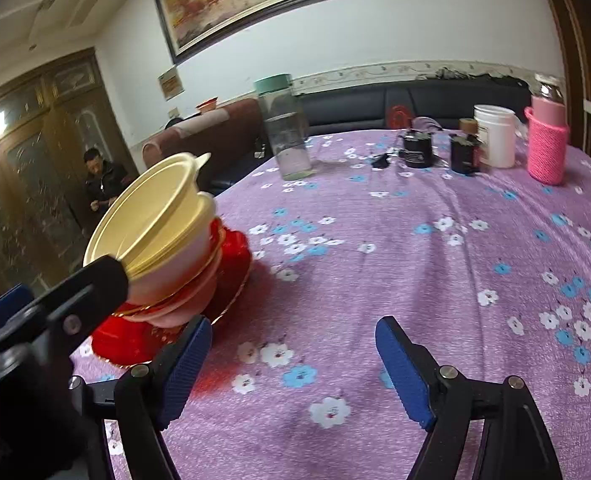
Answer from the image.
Tell me the distance from the viewpoint to point (183,124).
Approx. 125.8 cm.
Tell me the distance from the viewpoint to point (448,60).
Approx. 109.4 cm.
Tell me the distance from the viewpoint to point (436,110).
Approx. 114.1 cm.
Tell me the distance from the viewpoint to point (78,248).
Approx. 218.7 cm.
Tell me the distance from the viewpoint to point (237,325).
Approx. 22.1 cm.
Tell me the distance from the viewpoint to point (219,454).
Approx. 12.3 cm.
